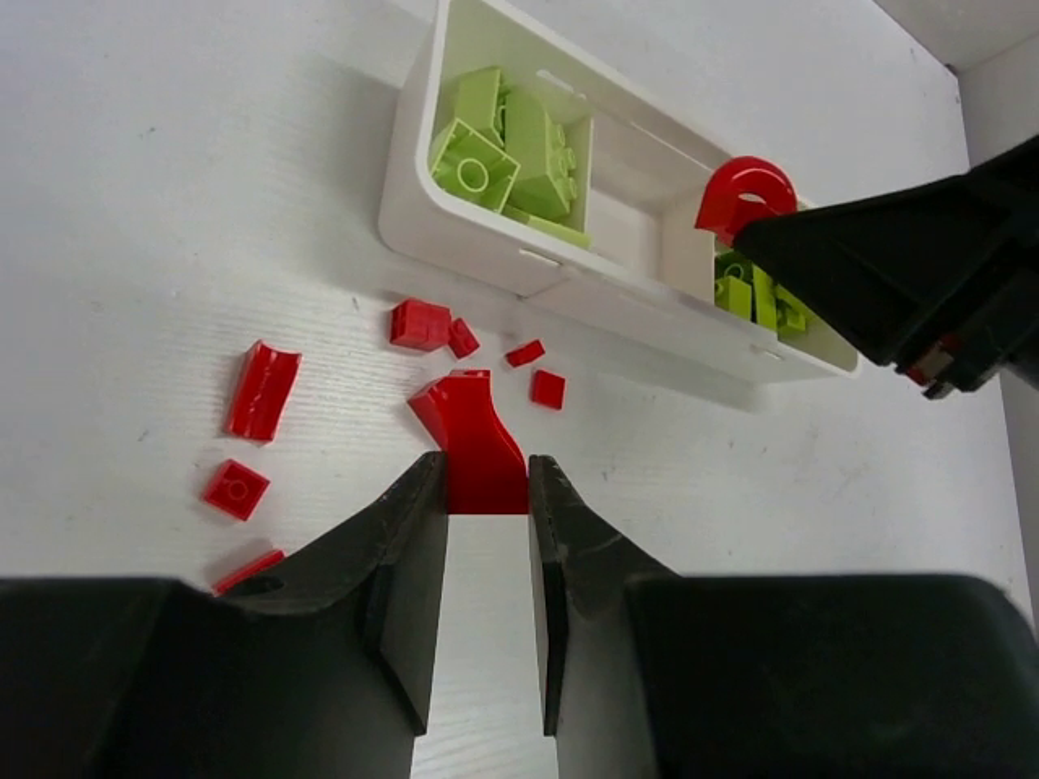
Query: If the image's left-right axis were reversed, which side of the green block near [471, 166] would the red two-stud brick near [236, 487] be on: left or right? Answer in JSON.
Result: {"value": "right"}
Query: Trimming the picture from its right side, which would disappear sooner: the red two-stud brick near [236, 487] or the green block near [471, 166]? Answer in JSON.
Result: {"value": "the green block"}
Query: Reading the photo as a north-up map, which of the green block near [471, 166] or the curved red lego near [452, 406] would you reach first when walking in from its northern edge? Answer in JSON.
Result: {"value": "the green block"}
